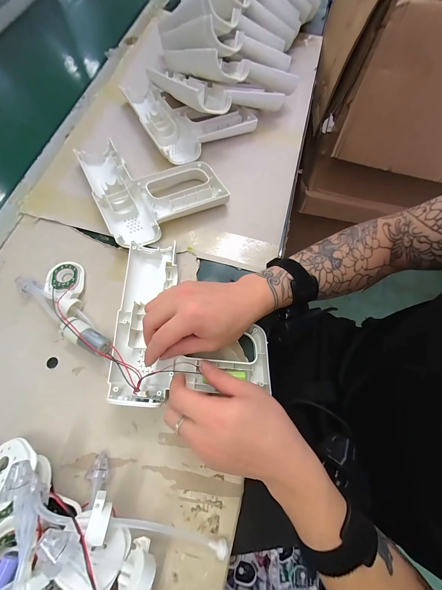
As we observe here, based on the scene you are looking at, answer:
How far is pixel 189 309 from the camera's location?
223 mm

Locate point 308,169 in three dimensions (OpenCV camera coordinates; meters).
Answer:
(0.227, -0.328, 0.611)

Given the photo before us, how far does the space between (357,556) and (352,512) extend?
27 millimetres

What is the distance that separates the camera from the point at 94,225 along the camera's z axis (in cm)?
36.7

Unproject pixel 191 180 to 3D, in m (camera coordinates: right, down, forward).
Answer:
(-0.051, -0.195, 0.398)

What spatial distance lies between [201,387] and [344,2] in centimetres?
81.3

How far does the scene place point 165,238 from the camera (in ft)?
1.172

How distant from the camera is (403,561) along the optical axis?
212 millimetres

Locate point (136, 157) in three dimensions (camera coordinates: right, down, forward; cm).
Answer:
(-16.1, -26.0, 44.4)

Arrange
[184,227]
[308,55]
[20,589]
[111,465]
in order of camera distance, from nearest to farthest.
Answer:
[20,589], [111,465], [184,227], [308,55]

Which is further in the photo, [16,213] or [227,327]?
[16,213]

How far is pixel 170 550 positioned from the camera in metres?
0.236

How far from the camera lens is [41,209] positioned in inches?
14.64

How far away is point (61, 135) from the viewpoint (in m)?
0.434

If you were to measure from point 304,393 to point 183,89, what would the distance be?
1.710 ft

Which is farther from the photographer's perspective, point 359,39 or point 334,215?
point 334,215

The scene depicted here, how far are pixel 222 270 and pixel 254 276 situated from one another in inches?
2.98

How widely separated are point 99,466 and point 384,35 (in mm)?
699

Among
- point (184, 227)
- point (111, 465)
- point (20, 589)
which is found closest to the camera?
point (20, 589)

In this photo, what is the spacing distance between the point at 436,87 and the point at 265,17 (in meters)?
0.324

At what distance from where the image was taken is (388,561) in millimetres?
198

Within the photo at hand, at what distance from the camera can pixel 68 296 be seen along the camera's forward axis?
0.982 feet

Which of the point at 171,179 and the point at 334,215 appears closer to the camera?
the point at 171,179
